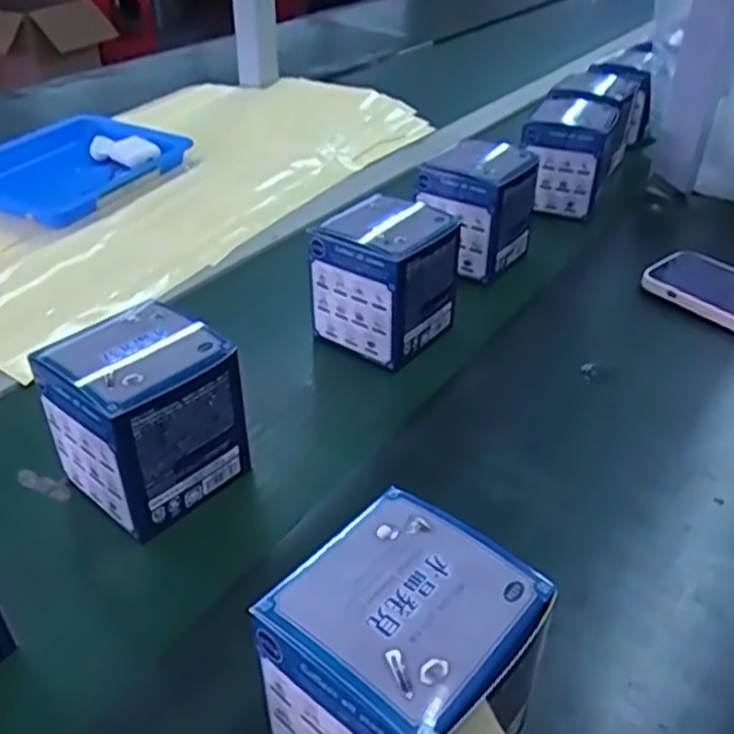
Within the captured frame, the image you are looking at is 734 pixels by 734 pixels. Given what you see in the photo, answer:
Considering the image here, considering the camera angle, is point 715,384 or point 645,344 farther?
point 645,344

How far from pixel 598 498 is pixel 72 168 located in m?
0.663

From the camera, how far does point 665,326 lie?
0.595m

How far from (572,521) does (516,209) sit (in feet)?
0.991

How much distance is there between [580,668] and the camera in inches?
13.74

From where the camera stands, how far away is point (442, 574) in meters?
0.270

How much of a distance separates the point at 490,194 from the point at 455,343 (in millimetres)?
125

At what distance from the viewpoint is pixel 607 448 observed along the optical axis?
0.467 meters

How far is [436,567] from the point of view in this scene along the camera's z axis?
0.273m

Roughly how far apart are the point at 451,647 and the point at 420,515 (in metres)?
0.058

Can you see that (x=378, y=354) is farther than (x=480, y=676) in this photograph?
Yes

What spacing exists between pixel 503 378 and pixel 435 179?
183mm

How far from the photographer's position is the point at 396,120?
1011 millimetres

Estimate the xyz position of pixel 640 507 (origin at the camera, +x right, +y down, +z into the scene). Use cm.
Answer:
(15.9, 8.2, 42.9)

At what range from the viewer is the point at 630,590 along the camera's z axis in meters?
0.380

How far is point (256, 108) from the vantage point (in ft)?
3.392

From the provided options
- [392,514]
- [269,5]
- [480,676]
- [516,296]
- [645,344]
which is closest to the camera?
[480,676]

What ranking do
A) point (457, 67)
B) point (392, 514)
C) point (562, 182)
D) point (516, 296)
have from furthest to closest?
point (457, 67) → point (562, 182) → point (516, 296) → point (392, 514)

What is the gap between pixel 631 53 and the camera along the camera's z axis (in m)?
0.859

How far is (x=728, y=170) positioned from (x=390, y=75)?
25.94 inches

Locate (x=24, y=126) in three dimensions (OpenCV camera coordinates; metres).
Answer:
(-0.500, -0.351, 1.076)

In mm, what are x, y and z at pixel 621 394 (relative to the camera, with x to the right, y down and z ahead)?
(175, 19, 507)

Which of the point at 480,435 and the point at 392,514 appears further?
the point at 480,435
